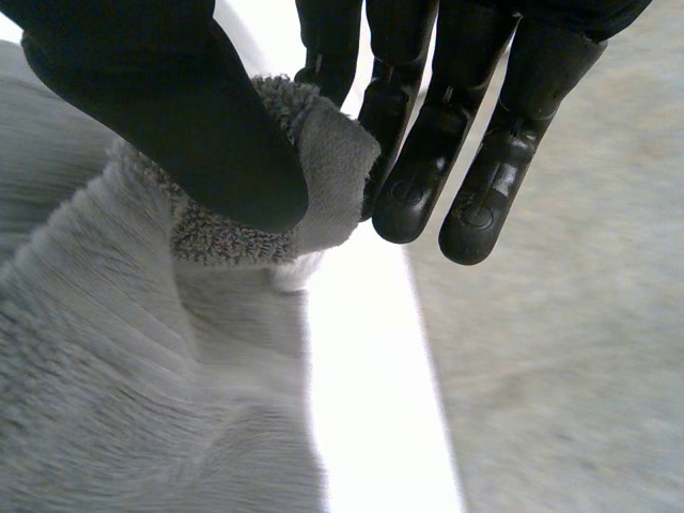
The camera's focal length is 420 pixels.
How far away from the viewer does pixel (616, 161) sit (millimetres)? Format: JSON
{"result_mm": 636}
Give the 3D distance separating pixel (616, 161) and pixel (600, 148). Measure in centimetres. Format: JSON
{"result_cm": 3.6}
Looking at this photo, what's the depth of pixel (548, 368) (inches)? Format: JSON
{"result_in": 23.3}
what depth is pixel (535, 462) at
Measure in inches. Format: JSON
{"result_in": 22.1}
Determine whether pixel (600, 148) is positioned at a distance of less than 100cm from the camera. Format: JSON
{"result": true}
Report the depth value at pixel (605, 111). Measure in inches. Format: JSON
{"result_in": 26.5}
